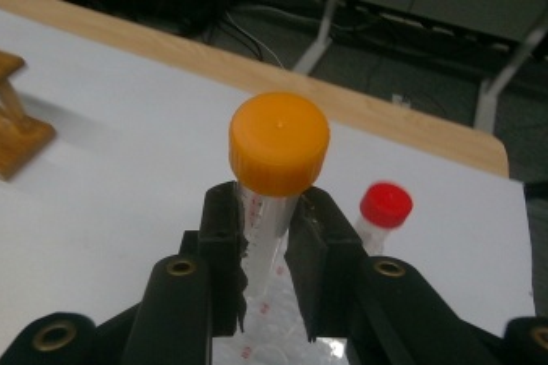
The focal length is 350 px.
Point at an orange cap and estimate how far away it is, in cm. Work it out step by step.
Position in the image: (279, 125)
Edge pixels: (279, 93), (279, 195)
Apparent span = 195 - 93 = 102 px
Real span ≈ 1.8 cm
Depth = focal length × real span / apparent span = 350 × 1.8 / 102 = 6.2 cm
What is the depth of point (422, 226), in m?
0.305
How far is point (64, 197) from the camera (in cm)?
30.4
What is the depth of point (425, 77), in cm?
156.4
